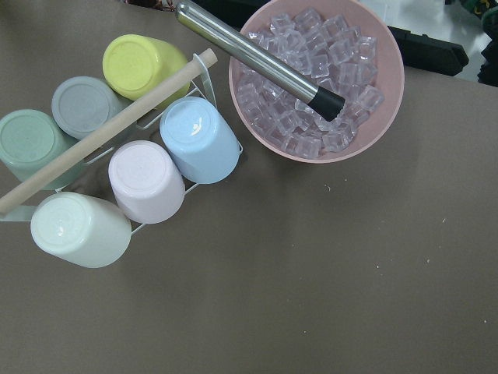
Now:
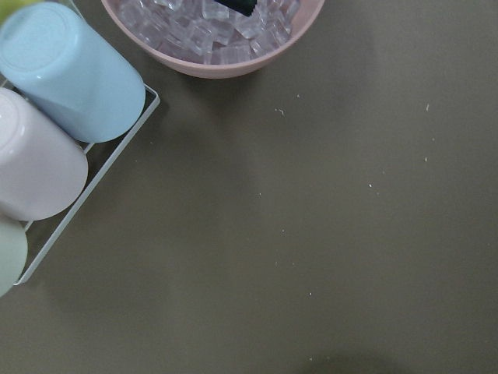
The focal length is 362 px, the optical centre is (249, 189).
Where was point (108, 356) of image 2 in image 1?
[147, 325]
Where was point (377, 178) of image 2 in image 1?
[385, 261]
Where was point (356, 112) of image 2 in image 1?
[386, 206]
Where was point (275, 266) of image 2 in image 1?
[286, 302]
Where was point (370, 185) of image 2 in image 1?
[378, 267]
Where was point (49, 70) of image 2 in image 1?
[192, 147]
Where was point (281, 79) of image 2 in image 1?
[337, 162]
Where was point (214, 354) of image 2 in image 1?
[221, 350]
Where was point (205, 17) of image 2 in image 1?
[296, 109]
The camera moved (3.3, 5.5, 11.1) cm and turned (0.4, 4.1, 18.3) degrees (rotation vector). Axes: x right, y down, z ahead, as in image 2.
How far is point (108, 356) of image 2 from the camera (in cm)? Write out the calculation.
In image 1: (147, 325)
Lens distortion: small
Without the rotation = (147, 325) rotated by (-0.4, -4.1, -18.3) degrees = (168, 360)
Disparity in x = 168 - 108 = 60 px
Pixels from centre = 168 - 249 = -81 px
Depth = (focal length × move right - pixels from centre × move ahead) / disparity = (362 × 3.3 - (-81) × 11.1) / 60 = (1194.6 - (-899.1)) / 60 = 2093.7 / 60 = 34.9 cm
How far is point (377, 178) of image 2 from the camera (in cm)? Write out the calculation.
In image 1: (385, 261)
Lens distortion: small
Without the rotation = (385, 261) rotated by (-0.4, -4.1, -18.3) degrees = (372, 221)
Disparity in y = 221 - 178 = 43 px
Pixels from centre = 221 - 189 = 32 px
Depth = (focal length × move down - pixels from centre × move ahead) / disparity = (362 × 5.5 - 32 × 11.1) / 43 = (1991 - 355.2) / 43 = 1635.8 / 43 = 38.0 cm
